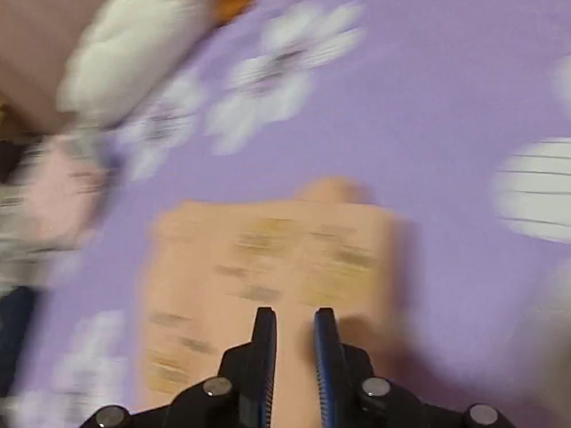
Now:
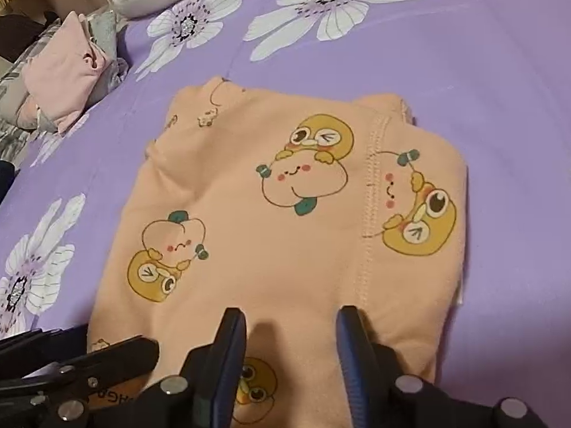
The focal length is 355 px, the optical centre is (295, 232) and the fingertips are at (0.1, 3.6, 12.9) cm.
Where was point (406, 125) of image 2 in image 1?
[346, 205]
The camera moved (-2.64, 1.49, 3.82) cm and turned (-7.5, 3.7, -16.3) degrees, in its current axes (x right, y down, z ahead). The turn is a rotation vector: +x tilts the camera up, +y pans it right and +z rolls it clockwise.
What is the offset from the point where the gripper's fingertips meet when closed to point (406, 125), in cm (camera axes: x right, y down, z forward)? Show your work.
Same point in image 1: (346, 205)
Lens distortion: too large to triangulate
Estimated depth: about 14.6 cm
Right of the camera: about 4.9 cm
Down from the camera: about -4.7 cm
Offset = (right, down, depth) - fingertips = (4.9, -4.7, 14.6) - (0.1, 3.6, 12.9) = (4.8, -8.3, 1.7) cm
Would closing now pinch that exact spot? no
